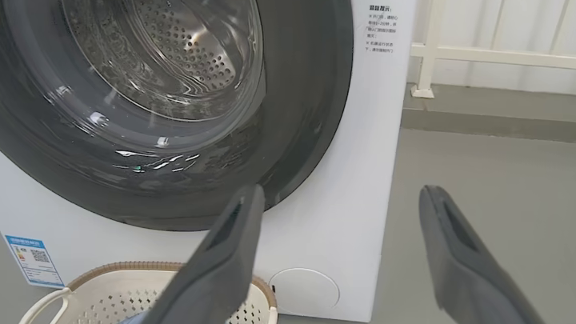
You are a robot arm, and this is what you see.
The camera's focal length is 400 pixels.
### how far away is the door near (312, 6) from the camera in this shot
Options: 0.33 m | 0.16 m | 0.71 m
0.33 m

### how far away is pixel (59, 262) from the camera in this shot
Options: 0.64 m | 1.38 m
0.64 m

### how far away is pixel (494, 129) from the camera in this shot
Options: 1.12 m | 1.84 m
1.12 m

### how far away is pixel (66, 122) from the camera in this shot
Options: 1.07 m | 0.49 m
0.49 m

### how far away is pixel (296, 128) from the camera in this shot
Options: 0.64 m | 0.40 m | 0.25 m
0.40 m

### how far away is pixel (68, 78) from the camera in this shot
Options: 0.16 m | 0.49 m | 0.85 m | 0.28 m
0.49 m

